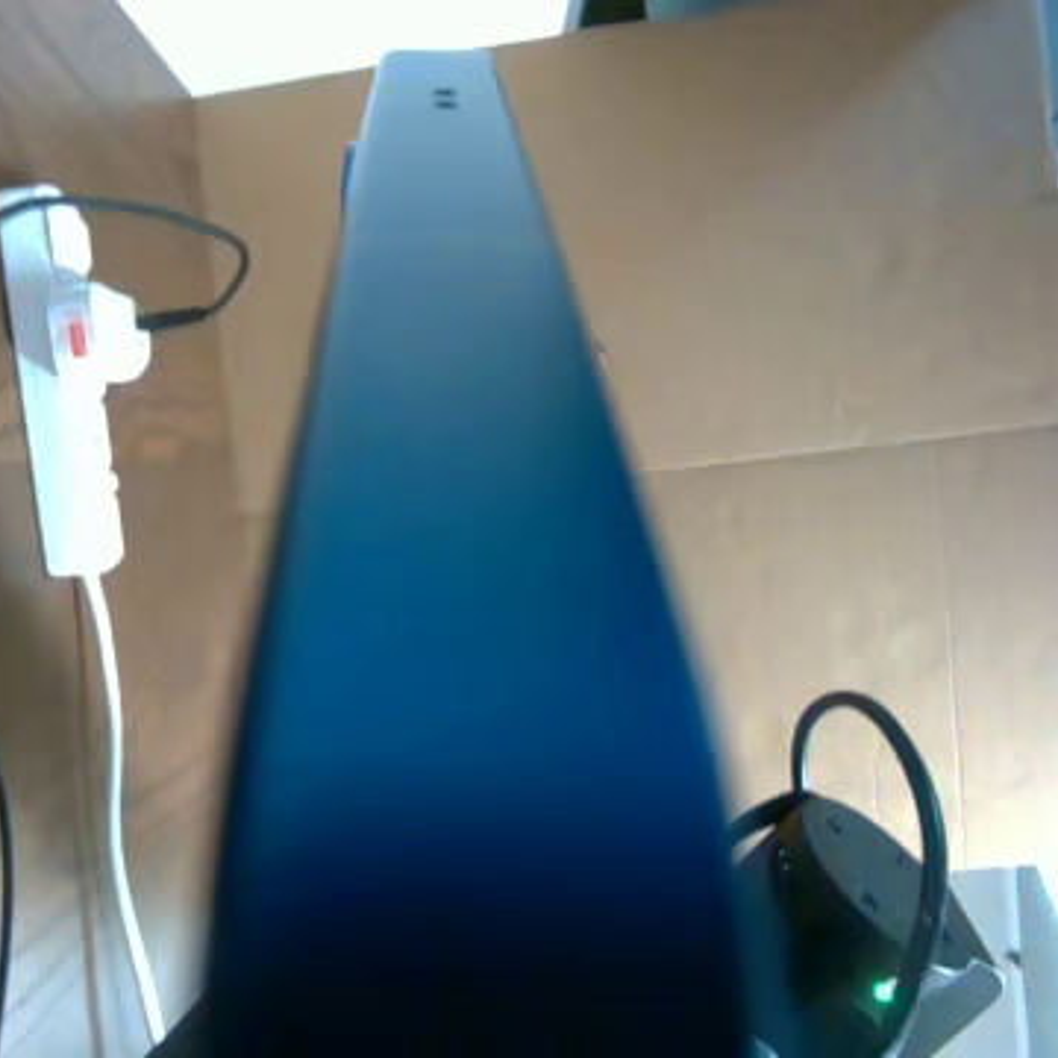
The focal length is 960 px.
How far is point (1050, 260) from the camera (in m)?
0.842
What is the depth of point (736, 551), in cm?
88.9
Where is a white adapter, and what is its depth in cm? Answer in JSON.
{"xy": [80, 348], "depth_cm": 48.8}
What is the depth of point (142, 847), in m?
0.605
